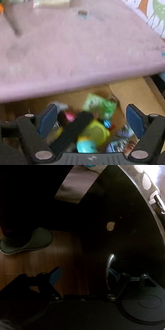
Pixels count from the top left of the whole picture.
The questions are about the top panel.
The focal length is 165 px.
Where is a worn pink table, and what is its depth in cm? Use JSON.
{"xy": [54, 53], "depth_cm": 23.7}
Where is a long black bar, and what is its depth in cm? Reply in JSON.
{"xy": [71, 132], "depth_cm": 30.1}
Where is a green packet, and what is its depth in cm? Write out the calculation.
Pixel: (99, 105)
Opposite edges: (85, 100), (113, 113)
Size in pixels = sqrt((113 - 85)**2 + (113 - 100)**2) = 31 px
Actual size ~ 7.3 cm
Distance = focal length * actual size / size in pixels = 165 * 7.3 / 31 = 38.9 cm
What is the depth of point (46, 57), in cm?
22.7
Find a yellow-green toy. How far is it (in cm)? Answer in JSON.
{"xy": [95, 130], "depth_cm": 31.6}
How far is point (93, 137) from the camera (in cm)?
30.3
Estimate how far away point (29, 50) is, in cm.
23.2
